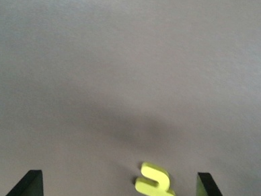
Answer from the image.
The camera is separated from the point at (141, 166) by 21.6 cm.
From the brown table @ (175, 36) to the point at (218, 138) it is 8.6 cm.
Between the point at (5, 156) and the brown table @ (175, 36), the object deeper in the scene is the point at (5, 156).
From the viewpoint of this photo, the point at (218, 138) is 20.3 cm away.
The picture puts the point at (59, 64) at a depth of 21.1 cm.
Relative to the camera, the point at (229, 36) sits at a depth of 18.9 cm.
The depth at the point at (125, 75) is 20.5 cm.
